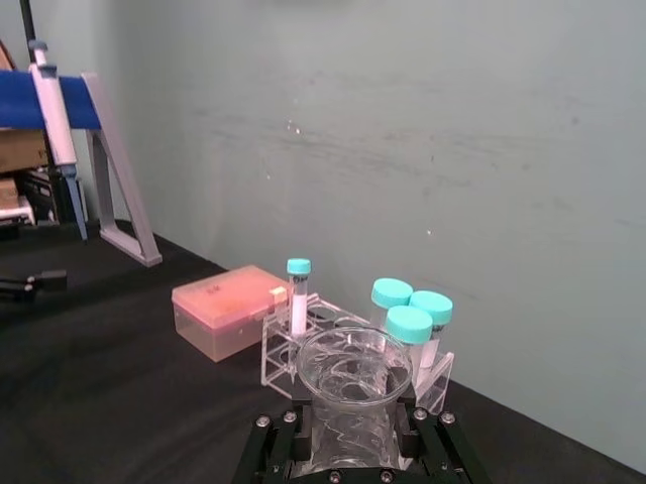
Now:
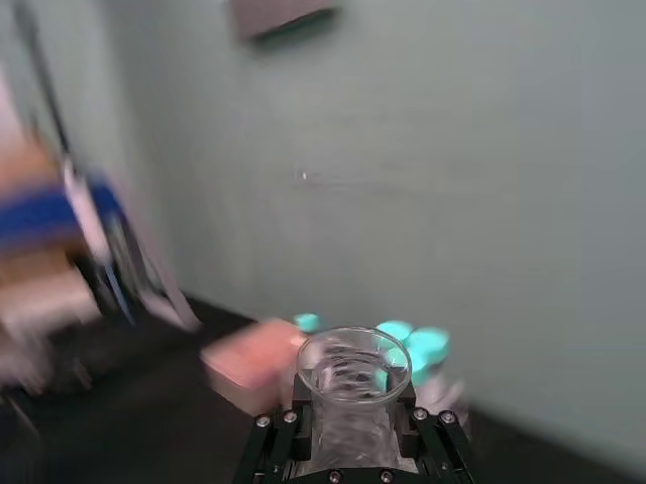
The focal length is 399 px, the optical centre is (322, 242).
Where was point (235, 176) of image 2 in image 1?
[221, 119]
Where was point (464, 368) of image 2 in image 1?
hidden
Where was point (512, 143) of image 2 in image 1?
[524, 132]
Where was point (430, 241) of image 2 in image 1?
[417, 220]
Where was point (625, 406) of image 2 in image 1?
[571, 408]
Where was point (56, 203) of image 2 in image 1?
[19, 88]
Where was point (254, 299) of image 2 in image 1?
[216, 254]
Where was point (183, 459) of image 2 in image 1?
[132, 394]
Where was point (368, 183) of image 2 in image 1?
[365, 149]
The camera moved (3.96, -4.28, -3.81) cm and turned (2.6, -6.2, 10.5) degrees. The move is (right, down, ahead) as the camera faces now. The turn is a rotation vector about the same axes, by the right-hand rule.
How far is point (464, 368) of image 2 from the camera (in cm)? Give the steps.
Match in image 1: hidden, so can't triangulate
Estimated depth ≈ 76.5 cm
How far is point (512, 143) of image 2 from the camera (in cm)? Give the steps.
Match in image 1: (524, 132)
Lens distortion: small
Corrected for the turn = (524, 132) rotated by (-2.6, 6.2, -10.5) degrees = (554, 105)
Shift in x = 554 − 512 = 42 px
Pixels from centre = 554 − 322 = 232 px
Depth = (focal length × move right − pixels from centre × move ahead) ÷ shift = (399 × 3.96 − 232 × (-3.81)) ÷ 42 = (1580.04 − (-883.92)) ÷ 42 = 2463.96 ÷ 42 = 58.7 cm
